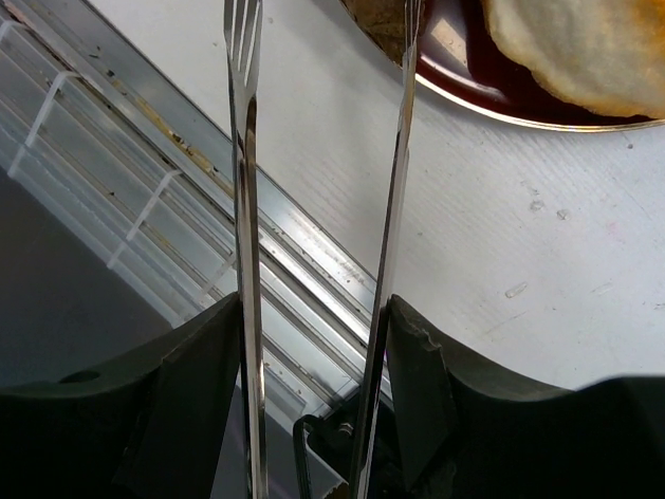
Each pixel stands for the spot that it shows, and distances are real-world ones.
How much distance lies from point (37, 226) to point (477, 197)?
319 mm

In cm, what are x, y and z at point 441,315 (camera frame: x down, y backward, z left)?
(4.3, -26.7, -7.1)

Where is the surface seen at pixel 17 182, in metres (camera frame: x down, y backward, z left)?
(-0.050, -0.307, 0.235)

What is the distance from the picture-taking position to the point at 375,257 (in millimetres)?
267

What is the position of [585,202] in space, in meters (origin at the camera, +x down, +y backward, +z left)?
(-0.027, -0.234, -0.144)

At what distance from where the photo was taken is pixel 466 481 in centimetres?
6.6

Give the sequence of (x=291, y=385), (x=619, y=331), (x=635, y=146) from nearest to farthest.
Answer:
(x=635, y=146)
(x=619, y=331)
(x=291, y=385)

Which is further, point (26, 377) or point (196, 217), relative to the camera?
point (26, 377)

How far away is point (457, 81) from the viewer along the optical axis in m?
0.218

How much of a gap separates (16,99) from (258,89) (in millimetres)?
183

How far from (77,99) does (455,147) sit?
256 millimetres

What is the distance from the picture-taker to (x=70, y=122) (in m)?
0.290

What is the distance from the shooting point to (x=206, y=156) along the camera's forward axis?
10.99 inches

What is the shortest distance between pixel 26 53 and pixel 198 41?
132 millimetres

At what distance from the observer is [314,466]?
0.316 m

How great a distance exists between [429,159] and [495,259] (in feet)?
0.240

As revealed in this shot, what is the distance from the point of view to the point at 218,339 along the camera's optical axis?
113mm

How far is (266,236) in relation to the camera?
11.23 inches

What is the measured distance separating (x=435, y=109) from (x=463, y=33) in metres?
0.040

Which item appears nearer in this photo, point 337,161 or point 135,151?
point 337,161

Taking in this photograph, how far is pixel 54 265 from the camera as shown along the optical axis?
0.319m

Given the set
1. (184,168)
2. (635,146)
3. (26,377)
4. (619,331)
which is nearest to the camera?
(635,146)
